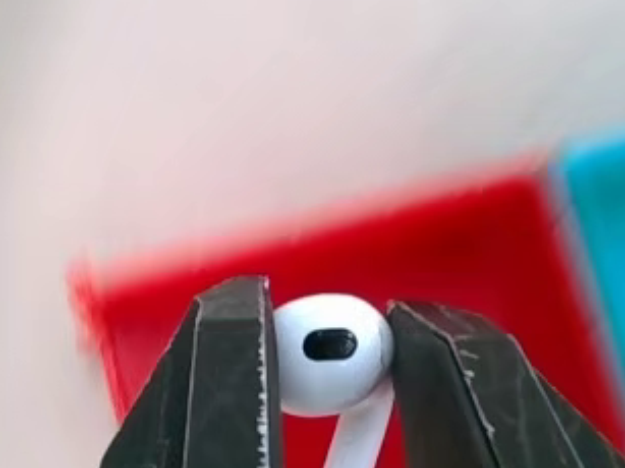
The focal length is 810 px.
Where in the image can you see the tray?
(450, 271)

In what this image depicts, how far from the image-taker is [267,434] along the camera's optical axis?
6.5 centimetres

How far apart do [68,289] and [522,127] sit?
0.280 feet

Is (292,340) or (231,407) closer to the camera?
(231,407)

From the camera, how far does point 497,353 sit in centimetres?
7.8

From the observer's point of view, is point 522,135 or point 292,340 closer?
point 292,340

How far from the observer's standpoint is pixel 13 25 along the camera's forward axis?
0.485 ft

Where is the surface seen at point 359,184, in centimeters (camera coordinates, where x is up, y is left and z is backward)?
(0.9, -0.8, -14.3)

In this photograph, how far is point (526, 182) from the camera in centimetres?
14.3

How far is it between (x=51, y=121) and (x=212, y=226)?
35 mm

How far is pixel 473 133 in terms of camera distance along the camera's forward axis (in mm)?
147

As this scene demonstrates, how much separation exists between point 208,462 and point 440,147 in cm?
9.5

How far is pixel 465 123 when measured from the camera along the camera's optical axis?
5.79 inches

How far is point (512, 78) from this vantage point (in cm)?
14.9

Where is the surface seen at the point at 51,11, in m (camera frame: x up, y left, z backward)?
(0.042, 0.048, -0.149)

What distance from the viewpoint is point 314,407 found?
9.7cm

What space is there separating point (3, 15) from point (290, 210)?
6.5 cm

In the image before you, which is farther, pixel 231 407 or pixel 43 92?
pixel 43 92
